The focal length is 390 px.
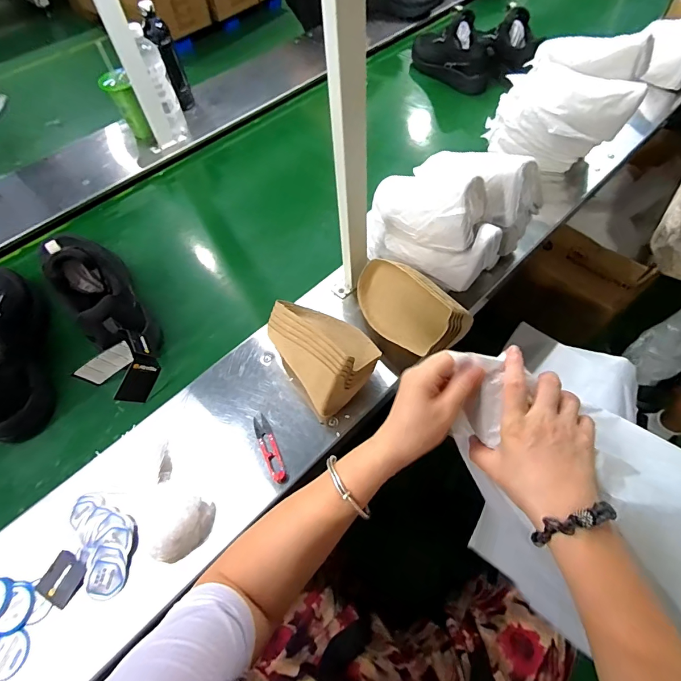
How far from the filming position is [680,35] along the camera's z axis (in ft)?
3.074

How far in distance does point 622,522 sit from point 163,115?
3.653 feet

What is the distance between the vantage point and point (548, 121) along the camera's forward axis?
755 millimetres

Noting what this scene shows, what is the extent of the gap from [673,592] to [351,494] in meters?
0.283

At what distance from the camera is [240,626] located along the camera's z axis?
1.048 ft

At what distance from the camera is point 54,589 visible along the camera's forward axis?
48.1 centimetres

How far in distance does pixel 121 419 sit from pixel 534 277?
119.4 centimetres

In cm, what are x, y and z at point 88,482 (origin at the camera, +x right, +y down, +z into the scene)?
(-35.1, 19.8, 54.5)

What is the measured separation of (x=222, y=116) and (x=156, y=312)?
0.617 metres

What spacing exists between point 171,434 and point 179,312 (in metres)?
0.251

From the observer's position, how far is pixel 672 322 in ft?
2.655

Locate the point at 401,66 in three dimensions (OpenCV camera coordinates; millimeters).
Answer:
(184, -823, 1174)

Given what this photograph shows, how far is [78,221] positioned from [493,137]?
936mm

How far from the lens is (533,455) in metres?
0.339

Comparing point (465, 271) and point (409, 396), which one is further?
point (465, 271)

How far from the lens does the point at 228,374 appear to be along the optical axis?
24.59 inches

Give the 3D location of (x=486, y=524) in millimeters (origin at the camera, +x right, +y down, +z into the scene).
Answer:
(184, 232, 493)

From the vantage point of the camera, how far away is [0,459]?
0.603 meters

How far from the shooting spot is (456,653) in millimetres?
582

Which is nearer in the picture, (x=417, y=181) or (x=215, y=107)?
(x=417, y=181)

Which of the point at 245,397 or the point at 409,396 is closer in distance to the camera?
the point at 409,396

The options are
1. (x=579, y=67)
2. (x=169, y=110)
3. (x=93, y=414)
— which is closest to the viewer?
(x=93, y=414)

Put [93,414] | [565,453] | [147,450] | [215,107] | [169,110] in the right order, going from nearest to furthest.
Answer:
[565,453] < [147,450] < [93,414] < [169,110] < [215,107]
